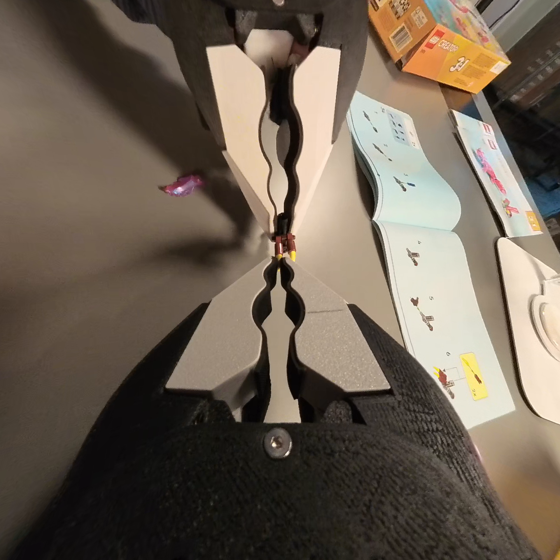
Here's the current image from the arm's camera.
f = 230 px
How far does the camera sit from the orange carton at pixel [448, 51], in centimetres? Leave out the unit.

36.7

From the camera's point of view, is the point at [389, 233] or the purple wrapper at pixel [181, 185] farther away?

point at [389, 233]

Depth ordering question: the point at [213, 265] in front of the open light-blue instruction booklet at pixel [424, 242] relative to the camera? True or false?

True

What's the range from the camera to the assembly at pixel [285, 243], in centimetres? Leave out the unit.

15.8

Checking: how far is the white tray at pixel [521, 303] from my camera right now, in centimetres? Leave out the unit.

29.2

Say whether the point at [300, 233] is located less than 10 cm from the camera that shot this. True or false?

False

